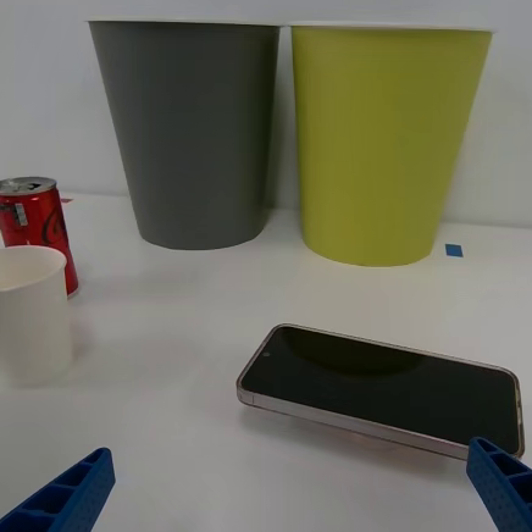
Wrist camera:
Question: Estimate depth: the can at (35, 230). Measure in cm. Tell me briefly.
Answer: Relative to the camera, the can at (35, 230) sits at a depth of 39.8 cm.

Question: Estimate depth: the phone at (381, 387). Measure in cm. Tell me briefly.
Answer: Relative to the camera, the phone at (381, 387) sits at a depth of 28.5 cm.

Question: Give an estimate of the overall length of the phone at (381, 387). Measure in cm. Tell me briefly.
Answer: The estimate for the length of the phone at (381, 387) is 16.3 cm.

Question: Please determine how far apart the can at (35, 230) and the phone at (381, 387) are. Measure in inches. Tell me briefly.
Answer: The straight-line distance between the can at (35, 230) and the phone at (381, 387) is 12.3 in.

